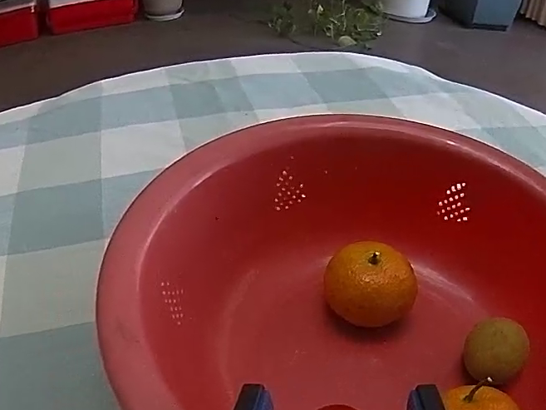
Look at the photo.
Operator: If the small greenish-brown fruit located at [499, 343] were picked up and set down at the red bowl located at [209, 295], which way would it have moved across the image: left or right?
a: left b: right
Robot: a
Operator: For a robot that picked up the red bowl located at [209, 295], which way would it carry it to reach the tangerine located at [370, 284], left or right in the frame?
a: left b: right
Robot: b
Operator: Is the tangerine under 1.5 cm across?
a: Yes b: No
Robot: b
